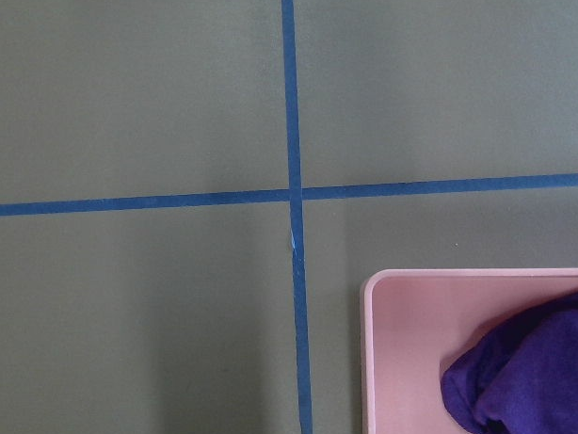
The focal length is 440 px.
The camera depth at the point at (278, 116) is 364 mm.
The segment joining the point at (3, 35) and the point at (75, 265) has a length of 215 mm.
From the lens, the point at (75, 265) is about 362 mm away.
